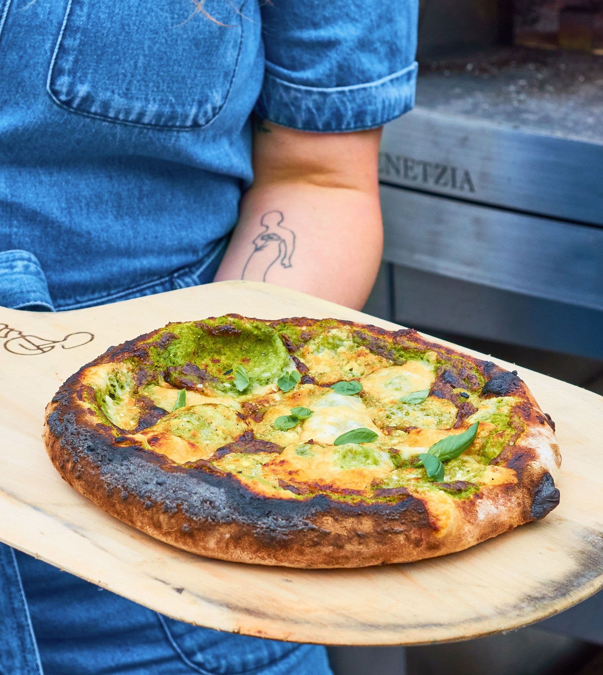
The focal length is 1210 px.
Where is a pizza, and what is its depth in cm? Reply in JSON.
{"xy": [303, 440], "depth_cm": 67.8}
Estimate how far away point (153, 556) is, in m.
0.62
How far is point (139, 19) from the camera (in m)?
0.81
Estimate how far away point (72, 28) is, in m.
0.79
